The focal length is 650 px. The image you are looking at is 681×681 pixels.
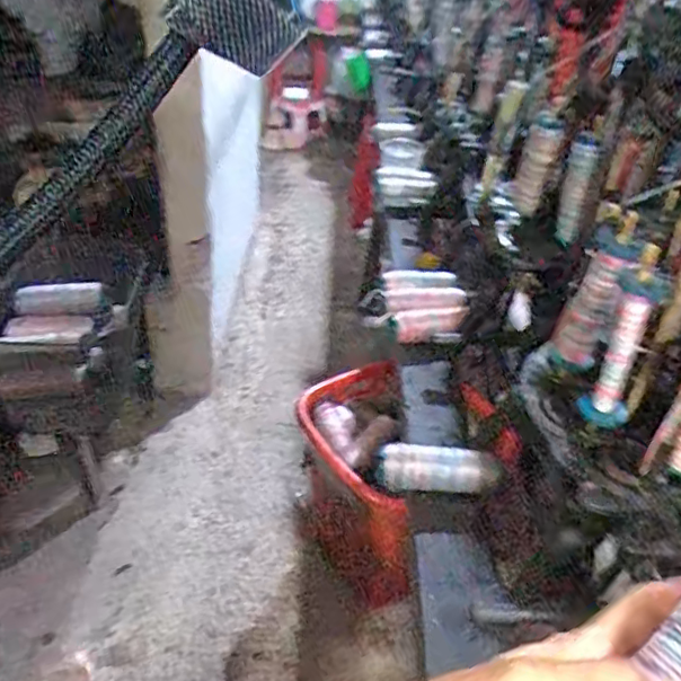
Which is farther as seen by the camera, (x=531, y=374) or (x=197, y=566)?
(x=197, y=566)

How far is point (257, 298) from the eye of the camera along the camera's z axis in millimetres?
2080

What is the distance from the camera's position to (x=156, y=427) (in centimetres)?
169.3

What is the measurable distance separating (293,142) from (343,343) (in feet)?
3.692

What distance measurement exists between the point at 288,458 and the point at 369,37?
67.32 inches

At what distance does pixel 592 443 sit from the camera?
63.8 cm

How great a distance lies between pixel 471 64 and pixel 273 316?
3.331ft

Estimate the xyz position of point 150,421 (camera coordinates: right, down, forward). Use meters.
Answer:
(-0.500, 0.212, 1.709)

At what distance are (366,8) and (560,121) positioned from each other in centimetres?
185.9

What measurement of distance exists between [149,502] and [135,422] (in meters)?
0.288

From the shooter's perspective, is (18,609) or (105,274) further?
(18,609)

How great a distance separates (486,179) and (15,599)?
49.21 inches

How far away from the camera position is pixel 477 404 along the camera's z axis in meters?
0.890

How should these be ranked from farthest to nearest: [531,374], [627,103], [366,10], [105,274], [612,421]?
1. [366,10]
2. [105,274]
3. [627,103]
4. [531,374]
5. [612,421]

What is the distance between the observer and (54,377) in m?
1.063

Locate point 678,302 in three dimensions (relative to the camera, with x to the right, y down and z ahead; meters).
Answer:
(0.290, -0.032, 0.558)

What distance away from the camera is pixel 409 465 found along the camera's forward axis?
79.1cm

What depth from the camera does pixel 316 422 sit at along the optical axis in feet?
4.154

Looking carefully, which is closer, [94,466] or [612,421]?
[612,421]

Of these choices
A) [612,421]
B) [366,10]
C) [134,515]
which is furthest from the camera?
[366,10]

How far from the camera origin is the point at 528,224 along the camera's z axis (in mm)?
1000

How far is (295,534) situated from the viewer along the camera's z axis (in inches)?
55.39

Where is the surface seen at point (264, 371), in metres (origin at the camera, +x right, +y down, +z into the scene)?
(-0.235, 0.096, 2.002)
